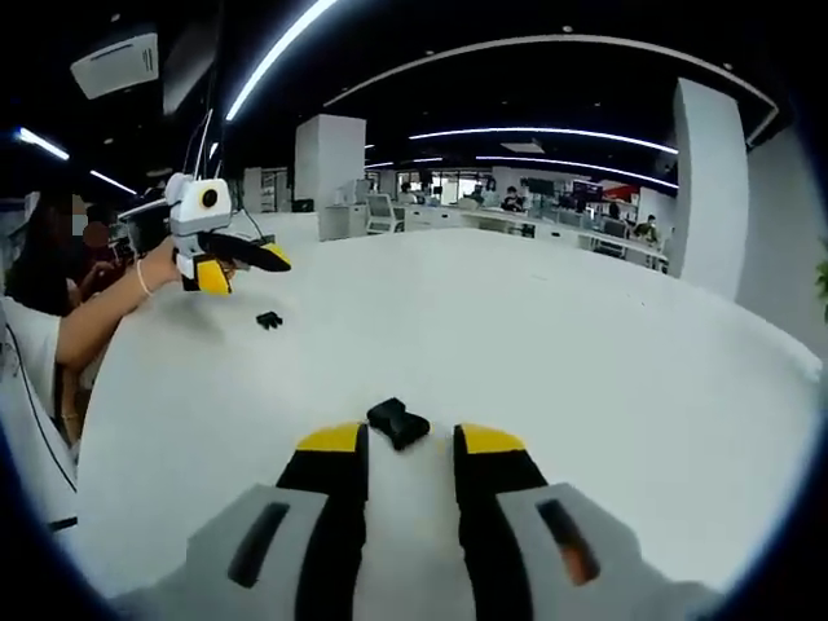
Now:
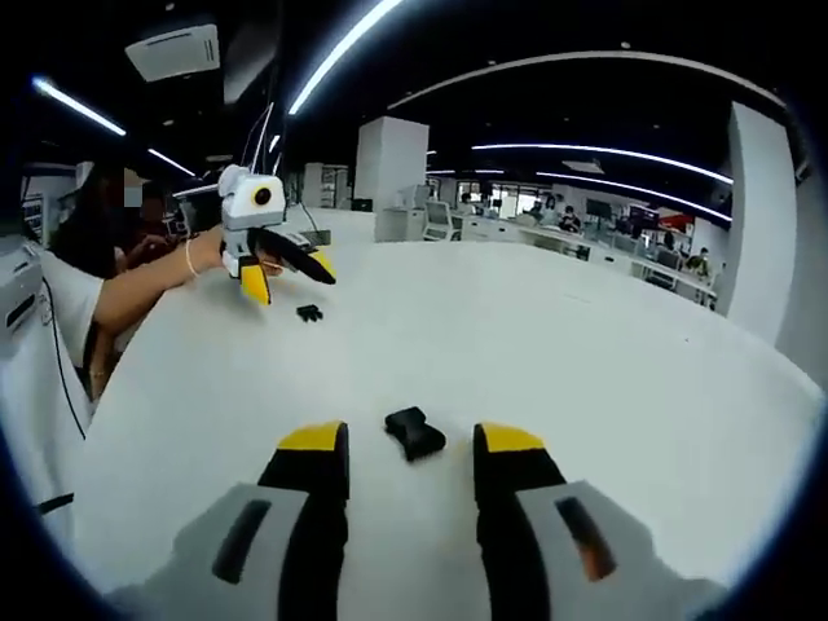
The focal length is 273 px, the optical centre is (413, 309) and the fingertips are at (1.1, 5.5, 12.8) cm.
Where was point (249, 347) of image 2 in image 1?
[214, 362]
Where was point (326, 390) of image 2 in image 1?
[299, 395]
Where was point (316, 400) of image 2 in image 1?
[291, 407]
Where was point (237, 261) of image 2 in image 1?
[191, 262]
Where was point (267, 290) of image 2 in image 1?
[226, 283]
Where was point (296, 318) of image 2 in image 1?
[257, 327]
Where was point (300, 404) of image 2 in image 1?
[276, 413]
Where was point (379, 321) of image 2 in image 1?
[340, 319]
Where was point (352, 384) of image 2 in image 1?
[323, 386]
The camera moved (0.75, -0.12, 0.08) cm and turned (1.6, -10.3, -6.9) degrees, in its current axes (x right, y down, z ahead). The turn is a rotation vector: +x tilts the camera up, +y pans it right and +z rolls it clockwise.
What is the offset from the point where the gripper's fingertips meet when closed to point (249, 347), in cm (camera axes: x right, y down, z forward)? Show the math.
In image 1: (214, 362)
Lens distortion: too large to triangulate
Depth ≈ 18.8 cm
Right of the camera ≈ -13.1 cm
Down from the camera ≈ 3.0 cm
From the fingertips = (right, down, depth) − fingertips = (-13.1, 3.0, 18.8) − (1.1, 5.5, 12.8) = (-14.2, -2.5, 6.0) cm
Between the fingers? no
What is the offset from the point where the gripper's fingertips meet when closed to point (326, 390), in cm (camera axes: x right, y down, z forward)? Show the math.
In image 1: (299, 395)
Lens distortion: too large to triangulate
Depth ≈ 15.8 cm
Right of the camera ≈ -5.4 cm
Down from the camera ≈ 5.0 cm
From the fingertips = (right, down, depth) − fingertips = (-5.4, 5.0, 15.8) − (1.1, 5.5, 12.8) = (-6.5, -0.5, 3.0) cm
Between the fingers? no
